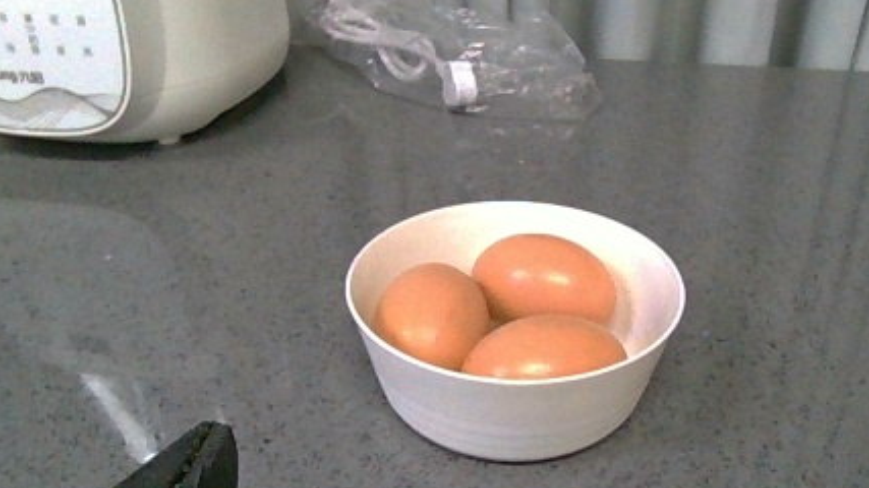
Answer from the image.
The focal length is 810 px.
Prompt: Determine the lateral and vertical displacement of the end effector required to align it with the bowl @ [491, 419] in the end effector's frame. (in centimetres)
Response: left 0.7 and down 9.6

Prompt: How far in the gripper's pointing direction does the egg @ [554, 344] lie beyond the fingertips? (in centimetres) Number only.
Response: 13.5

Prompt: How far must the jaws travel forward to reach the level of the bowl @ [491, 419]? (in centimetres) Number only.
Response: 11.8

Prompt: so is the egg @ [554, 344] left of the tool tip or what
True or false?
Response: False.

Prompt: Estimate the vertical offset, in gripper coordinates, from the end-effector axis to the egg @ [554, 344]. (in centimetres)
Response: down 8.0

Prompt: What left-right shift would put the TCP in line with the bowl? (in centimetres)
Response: left 0.7

